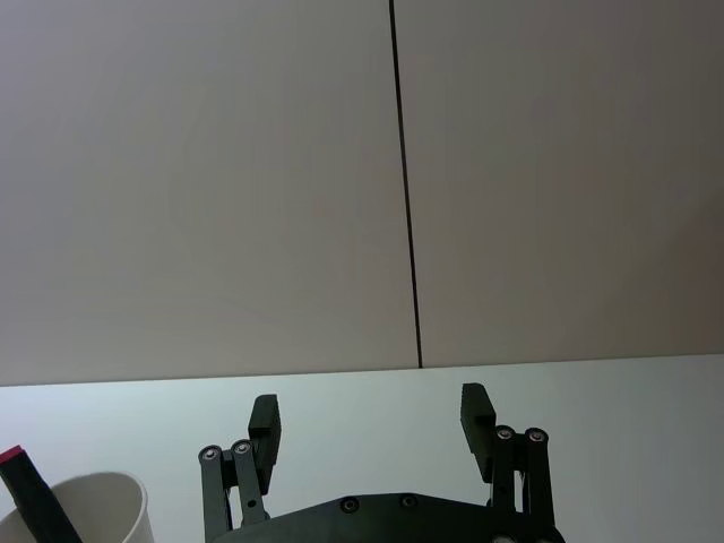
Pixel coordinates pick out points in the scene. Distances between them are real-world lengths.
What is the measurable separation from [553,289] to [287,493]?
33.8 cm

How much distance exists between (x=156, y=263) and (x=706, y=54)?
1.920 ft

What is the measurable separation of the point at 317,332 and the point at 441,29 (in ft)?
1.14

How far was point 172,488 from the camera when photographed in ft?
1.39

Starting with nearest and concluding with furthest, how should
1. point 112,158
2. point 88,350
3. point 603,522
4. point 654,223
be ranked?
1. point 603,522
2. point 654,223
3. point 112,158
4. point 88,350

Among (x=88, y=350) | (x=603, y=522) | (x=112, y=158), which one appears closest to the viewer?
(x=603, y=522)

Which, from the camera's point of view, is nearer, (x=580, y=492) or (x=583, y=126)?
(x=580, y=492)

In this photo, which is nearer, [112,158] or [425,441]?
[425,441]

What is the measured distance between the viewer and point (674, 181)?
0.42m

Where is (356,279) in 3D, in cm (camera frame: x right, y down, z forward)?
(-0.3, 0.9, 50.8)

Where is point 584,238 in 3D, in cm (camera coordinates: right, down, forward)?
(22.9, -3.4, 45.2)

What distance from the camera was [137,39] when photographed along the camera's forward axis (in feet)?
1.42

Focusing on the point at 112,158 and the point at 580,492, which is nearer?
the point at 580,492

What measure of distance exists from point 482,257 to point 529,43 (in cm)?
20.6

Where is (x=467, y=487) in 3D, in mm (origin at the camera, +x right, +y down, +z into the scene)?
(93, 185, 380)

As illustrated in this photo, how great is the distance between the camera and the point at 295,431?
47.2 cm

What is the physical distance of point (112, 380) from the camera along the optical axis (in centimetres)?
61.6

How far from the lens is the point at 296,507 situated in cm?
38.6

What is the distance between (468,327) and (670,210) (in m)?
0.23

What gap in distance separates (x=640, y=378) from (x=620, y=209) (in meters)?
0.18

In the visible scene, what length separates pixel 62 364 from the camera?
2.024ft

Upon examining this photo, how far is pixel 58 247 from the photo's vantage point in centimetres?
54.1

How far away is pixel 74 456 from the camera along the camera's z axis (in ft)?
1.58
